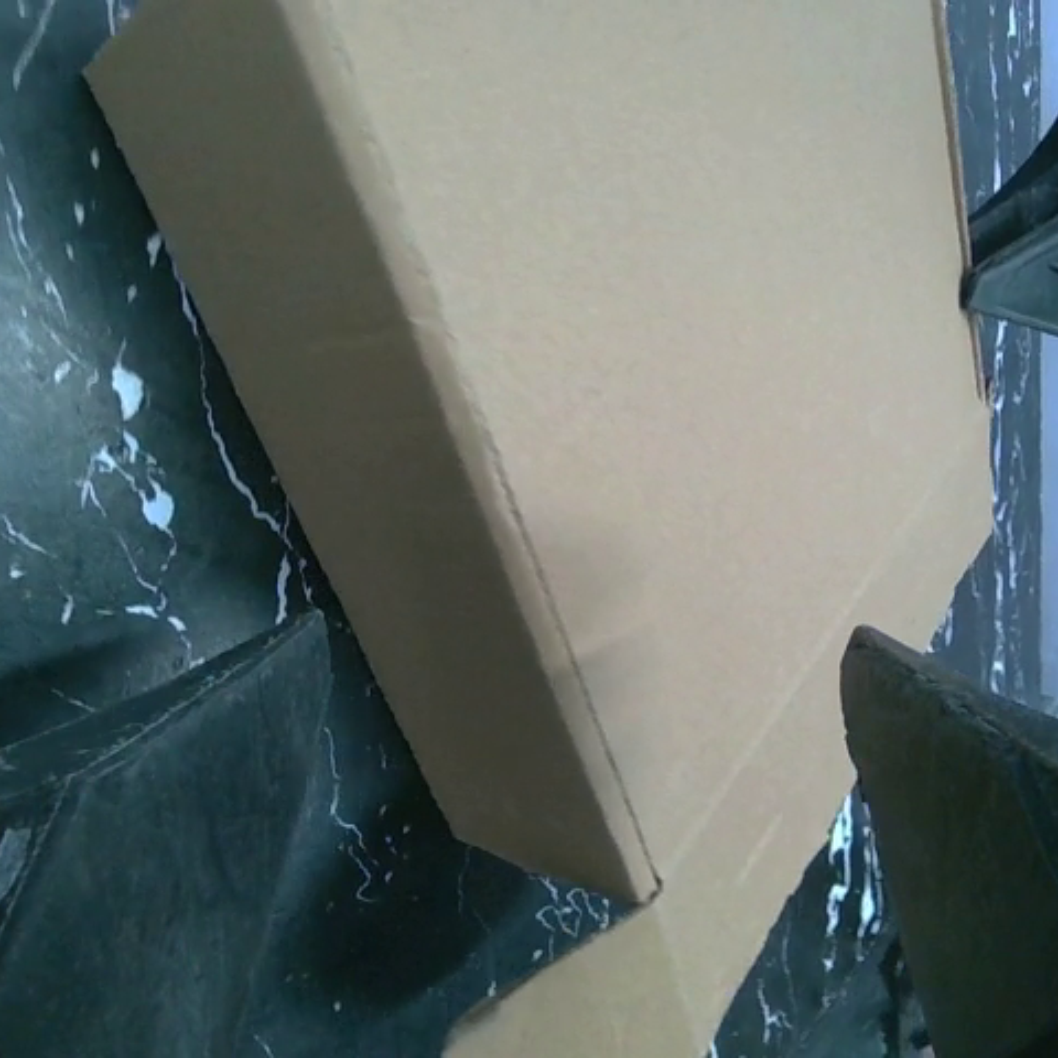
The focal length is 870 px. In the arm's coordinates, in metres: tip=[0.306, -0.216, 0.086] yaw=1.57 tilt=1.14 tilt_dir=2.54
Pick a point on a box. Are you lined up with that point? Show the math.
Box: pixel (574, 287)
Going straight down, the gripper lands at: (567, 643)
Gap right in the image ≈ 0.002 m
Gap up in the image ≈ 0.062 m
Image right, in the arm's axes = (cos(yaw), sin(yaw)) = (cos(1.57), sin(1.57)) = (0.001, 1.000)
Image up, in the arm's axes = (-sin(yaw), cos(yaw)) = (-1.000, 0.001)
Move = gap right × image right + gap up × image up = 0.002 × (0.001, 1.000) + 0.062 × (-1.000, 0.001) = (-0.062, 0.002) m
Goal = tip + move = (0.306, -0.216) + (-0.062, 0.002) = (0.244, -0.214) m
Distance to move = √((-0.062)² + 0.002²) = 0.062 m
Lined up (within 0.02 m)? 0.062 ≥ 0.02, so no
